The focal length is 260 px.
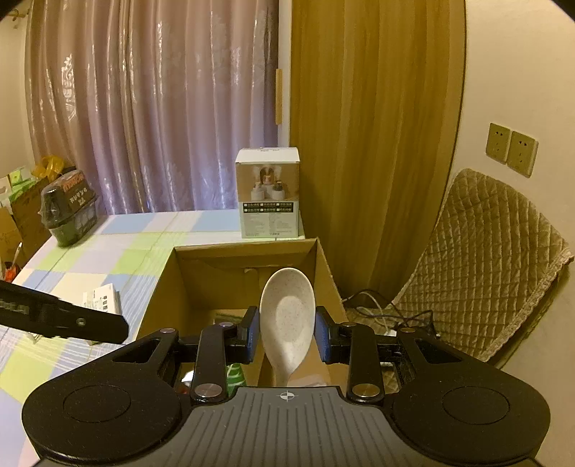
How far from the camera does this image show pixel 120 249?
0.57 m

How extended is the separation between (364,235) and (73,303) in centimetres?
79.7

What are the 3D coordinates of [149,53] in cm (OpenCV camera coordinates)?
(-75.8, -108.1, 105.5)

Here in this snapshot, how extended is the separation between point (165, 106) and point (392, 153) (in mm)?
1241

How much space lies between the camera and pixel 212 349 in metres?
0.08

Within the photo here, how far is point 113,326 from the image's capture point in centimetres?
12.1

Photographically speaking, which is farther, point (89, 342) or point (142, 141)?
point (142, 141)

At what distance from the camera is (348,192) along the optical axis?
72.5 centimetres

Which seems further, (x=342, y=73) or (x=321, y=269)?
(x=342, y=73)

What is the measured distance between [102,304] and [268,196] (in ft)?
1.29

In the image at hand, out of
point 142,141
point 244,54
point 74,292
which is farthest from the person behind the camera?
point 142,141

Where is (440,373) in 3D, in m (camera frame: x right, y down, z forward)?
(0.041, 0.033, 0.058)

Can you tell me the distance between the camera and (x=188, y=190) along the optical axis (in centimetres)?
157.3

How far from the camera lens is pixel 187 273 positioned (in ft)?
1.26

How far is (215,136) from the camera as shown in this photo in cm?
138.1

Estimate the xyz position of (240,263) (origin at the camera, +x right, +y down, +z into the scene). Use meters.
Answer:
(-0.065, 0.021, 0.382)

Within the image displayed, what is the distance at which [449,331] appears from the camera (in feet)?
1.93

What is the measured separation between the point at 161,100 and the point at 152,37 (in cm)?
40.5

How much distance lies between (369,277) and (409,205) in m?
0.29

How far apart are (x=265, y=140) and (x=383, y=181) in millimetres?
888

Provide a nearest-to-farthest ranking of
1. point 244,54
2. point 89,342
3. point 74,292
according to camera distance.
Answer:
point 89,342, point 74,292, point 244,54

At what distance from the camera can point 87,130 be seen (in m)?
1.22
